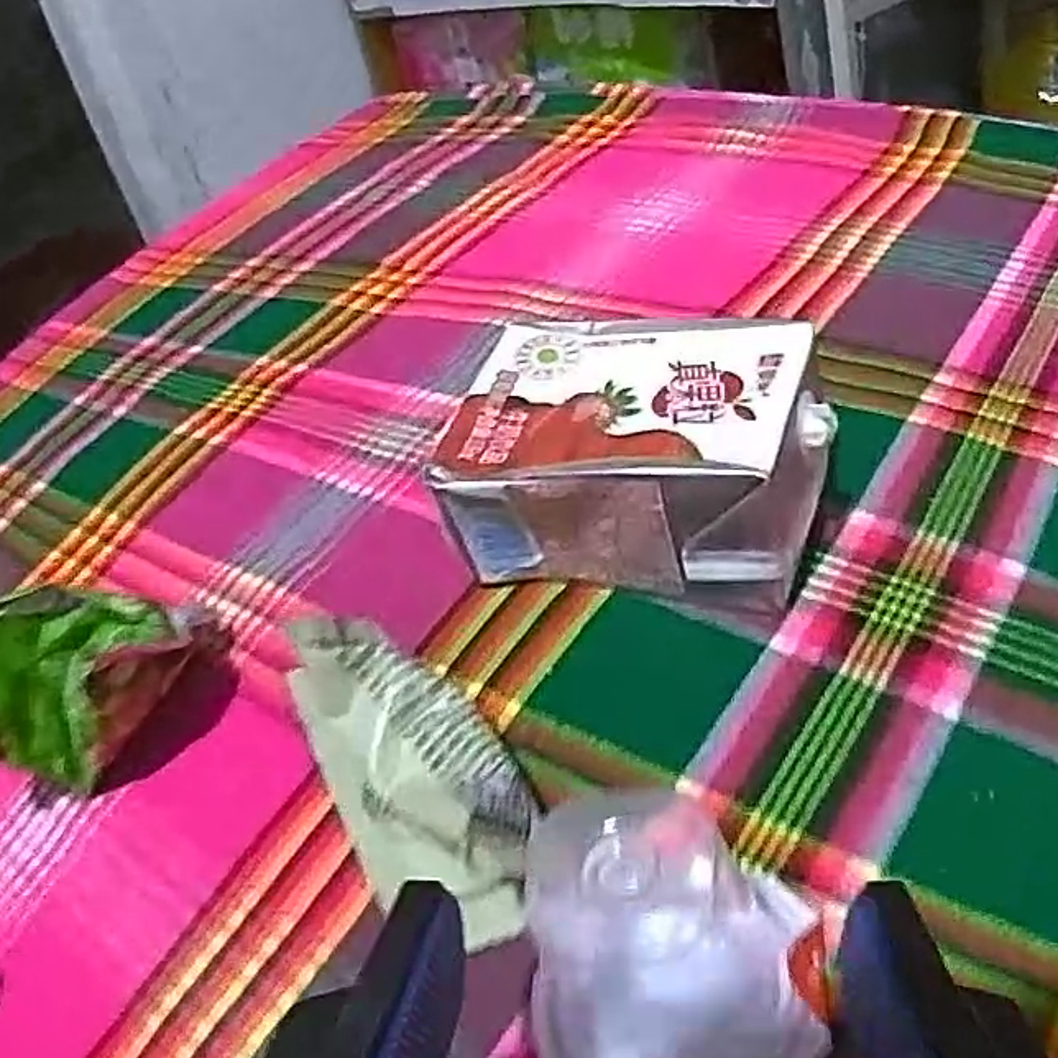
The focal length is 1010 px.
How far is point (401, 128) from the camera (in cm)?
44.7
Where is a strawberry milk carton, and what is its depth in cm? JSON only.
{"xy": [654, 455], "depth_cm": 18.2}
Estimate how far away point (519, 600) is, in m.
0.216
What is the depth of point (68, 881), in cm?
18.6
